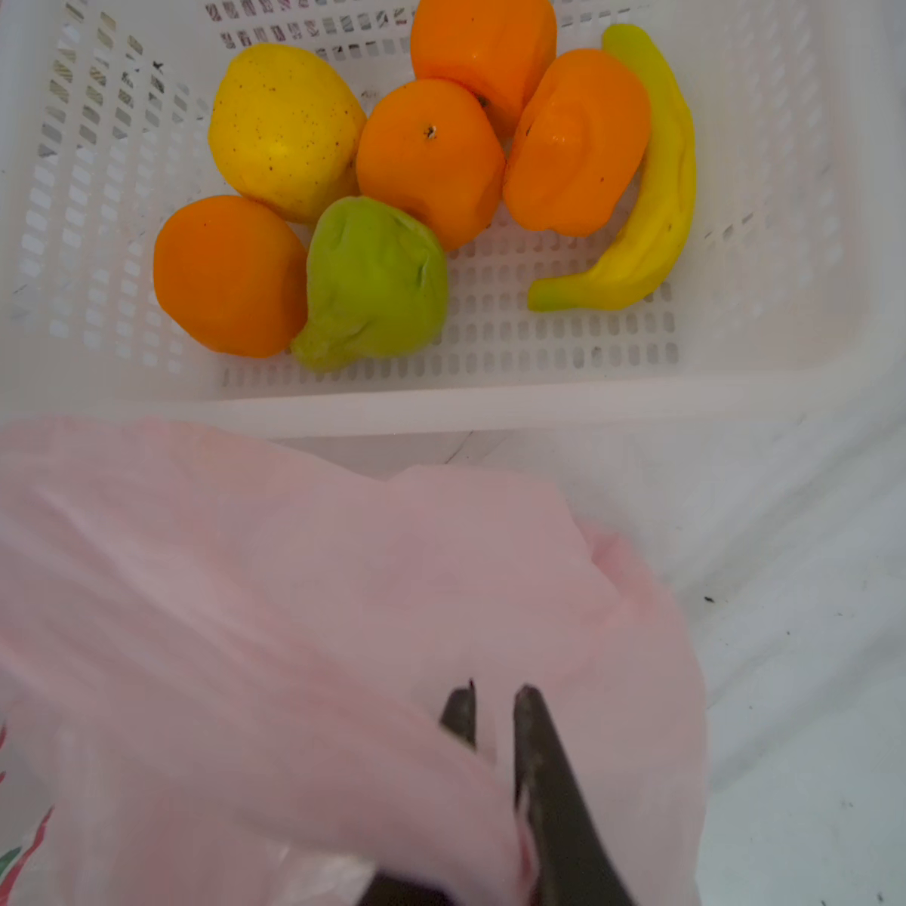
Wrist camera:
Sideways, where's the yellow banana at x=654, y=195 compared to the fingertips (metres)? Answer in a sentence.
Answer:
Lining my fingers up with the yellow banana at x=654, y=195 takes a sideways move of 0.075 m right.
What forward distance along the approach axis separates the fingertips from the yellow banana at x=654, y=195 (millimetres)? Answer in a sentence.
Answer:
The forward offset of the yellow banana at x=654, y=195 from the gripper's fingertips along the gripper's axis is 198 mm.
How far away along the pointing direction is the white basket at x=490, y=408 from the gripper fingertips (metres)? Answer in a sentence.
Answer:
Only counting the approach direction, the white basket at x=490, y=408 is forward of the fingertip plane by 0.090 m.
